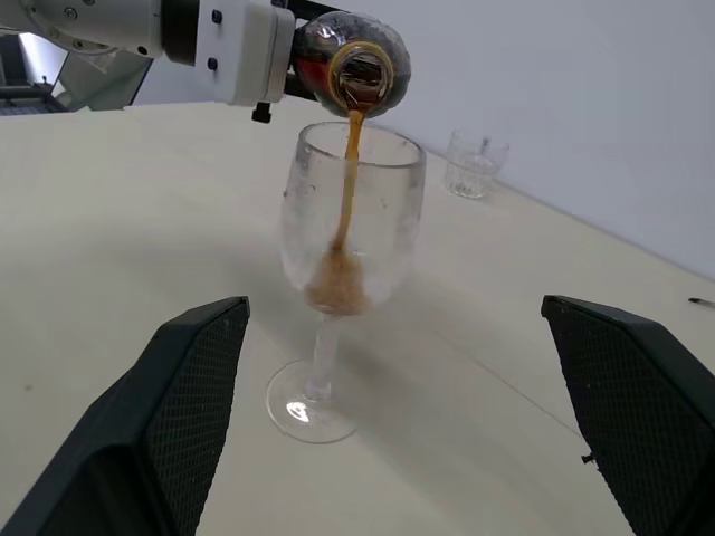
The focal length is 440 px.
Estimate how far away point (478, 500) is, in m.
0.260
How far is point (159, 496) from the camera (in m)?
0.061
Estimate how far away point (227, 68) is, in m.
0.216
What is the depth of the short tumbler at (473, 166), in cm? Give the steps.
Actual size ≈ 8.2 cm
Edge pixels: (447, 160), (499, 172)
Size in pixels = √((499 − 447)² + (172 − 160)²) = 53 px
Distance from the camera = focal length × actual size / size in pixels = 440 × 8.2 / 53 = 68.1 cm
